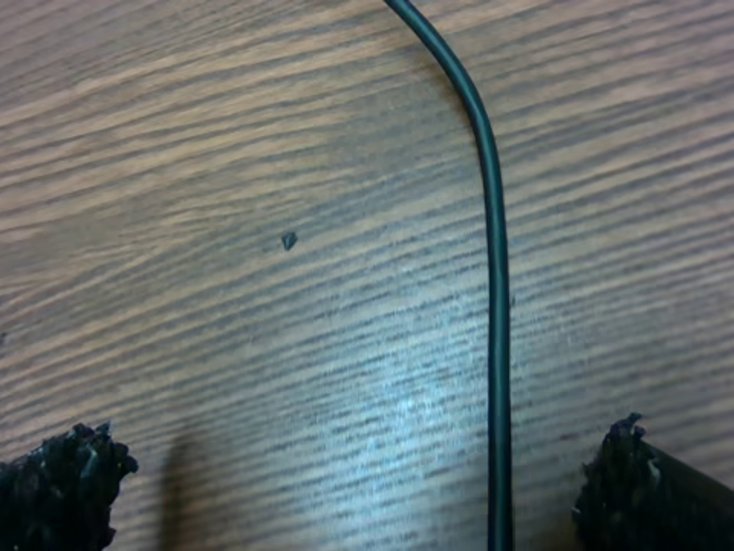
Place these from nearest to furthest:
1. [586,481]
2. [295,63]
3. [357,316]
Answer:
[586,481] → [357,316] → [295,63]

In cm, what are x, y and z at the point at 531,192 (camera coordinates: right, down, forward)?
(4.0, -2.0, 12.2)

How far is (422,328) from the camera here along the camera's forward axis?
0.381 feet

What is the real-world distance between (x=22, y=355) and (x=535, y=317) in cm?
13.7

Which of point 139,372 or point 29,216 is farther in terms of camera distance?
point 29,216

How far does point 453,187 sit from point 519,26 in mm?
53

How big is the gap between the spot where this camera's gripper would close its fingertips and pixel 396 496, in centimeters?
1.8

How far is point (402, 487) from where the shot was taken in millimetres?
105

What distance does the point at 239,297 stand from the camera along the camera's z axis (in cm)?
12.8

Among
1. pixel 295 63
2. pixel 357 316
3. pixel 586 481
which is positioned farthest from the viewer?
pixel 295 63

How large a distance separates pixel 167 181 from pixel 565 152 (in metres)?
0.111

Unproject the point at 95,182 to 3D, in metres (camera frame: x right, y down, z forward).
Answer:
(-0.084, -0.029, 0.152)

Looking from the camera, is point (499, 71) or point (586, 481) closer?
point (586, 481)

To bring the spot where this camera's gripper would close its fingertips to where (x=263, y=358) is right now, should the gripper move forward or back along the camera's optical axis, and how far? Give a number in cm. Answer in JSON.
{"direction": "forward", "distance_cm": 2.6}

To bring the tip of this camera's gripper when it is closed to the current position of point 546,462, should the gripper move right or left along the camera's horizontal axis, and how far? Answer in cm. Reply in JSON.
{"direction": "right", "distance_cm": 3.8}

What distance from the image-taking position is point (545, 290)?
0.113 metres

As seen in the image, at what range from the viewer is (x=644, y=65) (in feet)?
0.418

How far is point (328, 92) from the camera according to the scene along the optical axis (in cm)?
14.5

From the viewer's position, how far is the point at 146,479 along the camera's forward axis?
117 mm

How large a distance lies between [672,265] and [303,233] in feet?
0.284

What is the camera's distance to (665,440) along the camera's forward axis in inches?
3.88

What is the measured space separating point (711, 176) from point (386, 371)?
87 millimetres

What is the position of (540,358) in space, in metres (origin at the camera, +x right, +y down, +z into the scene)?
(0.038, 0.018, 0.108)

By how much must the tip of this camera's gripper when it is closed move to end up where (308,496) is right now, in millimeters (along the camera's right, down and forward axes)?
(-11, 14, 13)

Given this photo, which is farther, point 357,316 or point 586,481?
point 357,316

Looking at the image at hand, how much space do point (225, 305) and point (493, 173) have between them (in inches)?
2.96

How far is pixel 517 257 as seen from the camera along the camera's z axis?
0.117m
